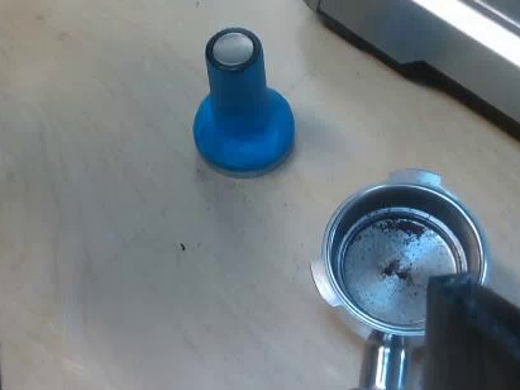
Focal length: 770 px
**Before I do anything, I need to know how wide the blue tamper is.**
43 mm.

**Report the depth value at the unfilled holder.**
302 mm.

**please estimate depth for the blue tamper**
359 mm.

